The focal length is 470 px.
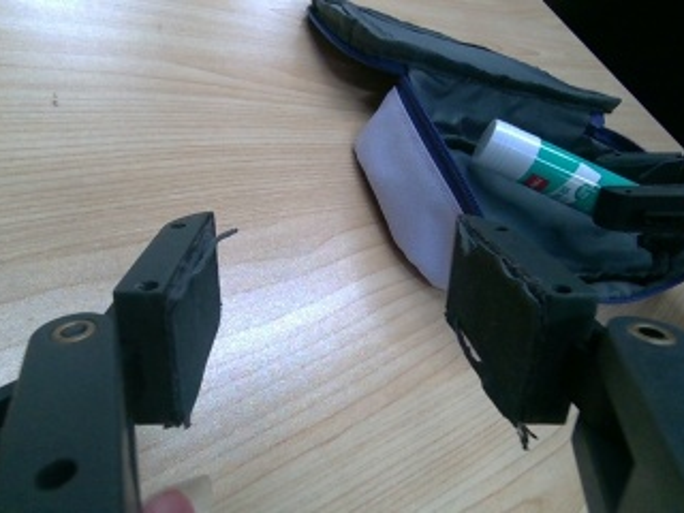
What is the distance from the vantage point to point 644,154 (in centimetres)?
26.7

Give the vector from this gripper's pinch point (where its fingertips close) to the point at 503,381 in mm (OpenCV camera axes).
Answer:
(34, 28, -18)

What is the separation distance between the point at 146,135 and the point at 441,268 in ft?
0.438

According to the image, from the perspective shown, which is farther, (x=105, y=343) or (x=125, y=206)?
(x=125, y=206)

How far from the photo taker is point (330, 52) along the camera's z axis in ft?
0.942

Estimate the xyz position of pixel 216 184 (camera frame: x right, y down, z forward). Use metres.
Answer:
(-0.051, -0.029, 0.186)

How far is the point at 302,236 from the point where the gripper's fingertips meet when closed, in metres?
0.087

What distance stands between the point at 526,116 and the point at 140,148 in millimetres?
241

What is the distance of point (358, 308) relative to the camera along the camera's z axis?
18.8cm

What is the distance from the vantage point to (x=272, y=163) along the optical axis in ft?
0.683

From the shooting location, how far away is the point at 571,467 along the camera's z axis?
19.8cm

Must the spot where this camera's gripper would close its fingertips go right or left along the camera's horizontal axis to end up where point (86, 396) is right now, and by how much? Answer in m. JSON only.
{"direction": "left", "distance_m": 0.029}

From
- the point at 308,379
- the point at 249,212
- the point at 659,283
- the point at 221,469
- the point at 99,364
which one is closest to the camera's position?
the point at 99,364

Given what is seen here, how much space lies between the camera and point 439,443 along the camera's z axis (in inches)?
6.77

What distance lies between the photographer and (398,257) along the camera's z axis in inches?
8.47

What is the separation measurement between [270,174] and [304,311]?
6.7 centimetres

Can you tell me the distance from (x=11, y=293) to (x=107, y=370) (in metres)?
0.090

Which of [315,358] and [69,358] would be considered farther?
[315,358]

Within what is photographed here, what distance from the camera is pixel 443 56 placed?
25.8 centimetres

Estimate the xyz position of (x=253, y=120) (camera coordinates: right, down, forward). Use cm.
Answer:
(-4.2, -6.4, 21.7)

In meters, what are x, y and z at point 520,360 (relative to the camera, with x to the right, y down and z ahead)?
(0.031, 0.018, 0.083)

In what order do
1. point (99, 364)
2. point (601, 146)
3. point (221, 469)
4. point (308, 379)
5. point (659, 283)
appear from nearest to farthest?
point (99, 364), point (221, 469), point (308, 379), point (659, 283), point (601, 146)

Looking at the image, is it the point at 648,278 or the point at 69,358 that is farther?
the point at 648,278

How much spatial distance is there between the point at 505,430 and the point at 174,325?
0.160m

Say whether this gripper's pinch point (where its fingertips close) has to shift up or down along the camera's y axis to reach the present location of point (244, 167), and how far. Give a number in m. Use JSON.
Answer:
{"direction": "up", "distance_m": 0.034}

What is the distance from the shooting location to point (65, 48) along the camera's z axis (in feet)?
0.605
